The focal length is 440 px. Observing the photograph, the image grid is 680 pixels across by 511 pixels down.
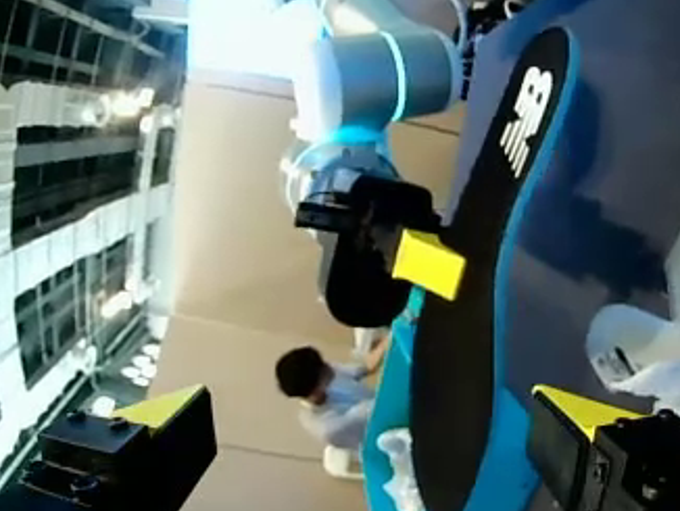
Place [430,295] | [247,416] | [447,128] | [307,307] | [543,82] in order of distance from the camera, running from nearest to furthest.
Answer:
1. [543,82]
2. [430,295]
3. [447,128]
4. [247,416]
5. [307,307]

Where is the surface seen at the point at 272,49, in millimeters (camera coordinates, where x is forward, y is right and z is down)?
(1881, -329, -953)

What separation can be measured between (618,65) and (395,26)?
0.279 m

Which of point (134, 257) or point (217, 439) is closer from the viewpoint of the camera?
point (217, 439)

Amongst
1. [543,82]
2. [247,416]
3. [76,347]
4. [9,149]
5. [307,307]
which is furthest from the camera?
[76,347]

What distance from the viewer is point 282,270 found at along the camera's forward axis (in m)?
2.690

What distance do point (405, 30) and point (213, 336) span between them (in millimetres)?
2670

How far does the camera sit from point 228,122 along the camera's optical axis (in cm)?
231.1

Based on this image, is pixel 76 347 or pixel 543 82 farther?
pixel 76 347

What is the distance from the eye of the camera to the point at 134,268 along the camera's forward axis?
660.4 cm

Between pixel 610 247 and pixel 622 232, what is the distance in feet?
0.082

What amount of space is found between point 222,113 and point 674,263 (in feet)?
7.814

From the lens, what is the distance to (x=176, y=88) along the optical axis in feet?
19.274

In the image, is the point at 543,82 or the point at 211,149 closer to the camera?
the point at 543,82

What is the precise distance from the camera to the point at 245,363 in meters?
2.738

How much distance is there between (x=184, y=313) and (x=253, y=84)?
1.580m

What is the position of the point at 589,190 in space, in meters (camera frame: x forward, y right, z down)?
(0.473, 0.303, -0.076)

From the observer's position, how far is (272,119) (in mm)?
2302

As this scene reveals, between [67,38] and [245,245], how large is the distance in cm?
426.7

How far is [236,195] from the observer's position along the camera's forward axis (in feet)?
8.200

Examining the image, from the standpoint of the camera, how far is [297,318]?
9.283 feet

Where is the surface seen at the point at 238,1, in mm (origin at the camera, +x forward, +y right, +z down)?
(1672, -464, -1104)

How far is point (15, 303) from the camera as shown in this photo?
422.4cm
